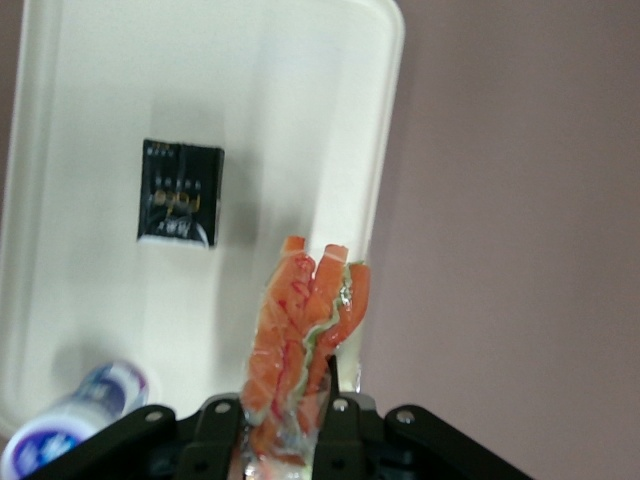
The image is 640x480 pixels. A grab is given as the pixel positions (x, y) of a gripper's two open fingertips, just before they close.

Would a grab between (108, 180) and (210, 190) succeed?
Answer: No

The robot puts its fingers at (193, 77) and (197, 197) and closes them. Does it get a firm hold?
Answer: No

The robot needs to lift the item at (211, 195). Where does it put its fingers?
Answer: [[135, 190], [236, 200]]

